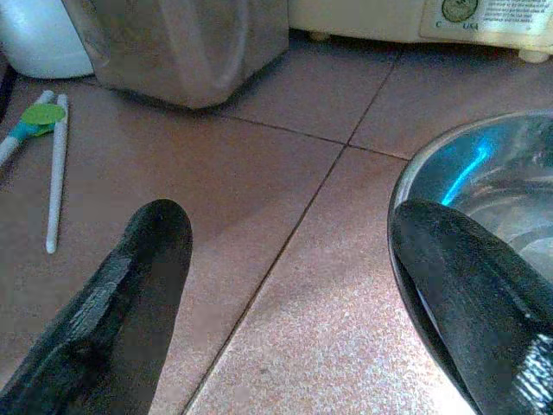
Is the point at column 180, row 396 at a shallower depth than the tabletop at pixel column 284, row 285? Write 1 for yes and 0 for no. Answer: 1
How far back from the lens is the point at column 119, row 152? I need it in inches. Answer: 8.2 inches
What's the distance to the point at column 227, row 325 from the camera position? I need it in inches. Answer: 5.3 inches
